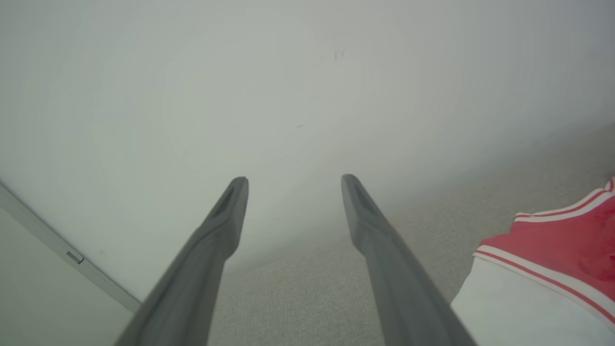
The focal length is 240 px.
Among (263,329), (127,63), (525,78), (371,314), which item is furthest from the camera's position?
(525,78)

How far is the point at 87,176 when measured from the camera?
16.89 inches

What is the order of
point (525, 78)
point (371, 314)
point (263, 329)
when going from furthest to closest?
point (525, 78)
point (263, 329)
point (371, 314)

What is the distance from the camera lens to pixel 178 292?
0.059 metres

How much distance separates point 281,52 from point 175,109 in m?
0.206

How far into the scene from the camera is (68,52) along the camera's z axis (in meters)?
0.346

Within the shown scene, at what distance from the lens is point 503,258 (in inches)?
9.90

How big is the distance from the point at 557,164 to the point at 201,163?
23.56 inches

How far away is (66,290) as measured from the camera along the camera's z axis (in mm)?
432

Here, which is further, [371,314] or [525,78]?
[525,78]

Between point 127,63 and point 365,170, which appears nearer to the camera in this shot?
point 127,63

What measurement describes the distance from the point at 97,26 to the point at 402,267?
503 mm

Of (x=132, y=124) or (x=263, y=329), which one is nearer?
(x=263, y=329)

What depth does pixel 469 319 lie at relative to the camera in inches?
8.51

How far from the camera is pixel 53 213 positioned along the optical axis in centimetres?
45.1

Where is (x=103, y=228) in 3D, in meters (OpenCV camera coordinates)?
(-0.429, 0.134, 0.479)

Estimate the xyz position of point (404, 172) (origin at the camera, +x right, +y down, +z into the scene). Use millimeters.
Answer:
(207, 14, 497)

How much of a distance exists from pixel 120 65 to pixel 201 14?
15.5 cm

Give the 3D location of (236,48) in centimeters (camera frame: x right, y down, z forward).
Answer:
(-11.3, -18.8, 37.5)

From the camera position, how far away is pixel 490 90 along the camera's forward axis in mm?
445

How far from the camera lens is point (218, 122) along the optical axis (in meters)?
0.418

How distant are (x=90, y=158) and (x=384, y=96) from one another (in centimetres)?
55.1

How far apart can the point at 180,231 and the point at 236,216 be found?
49.6 centimetres
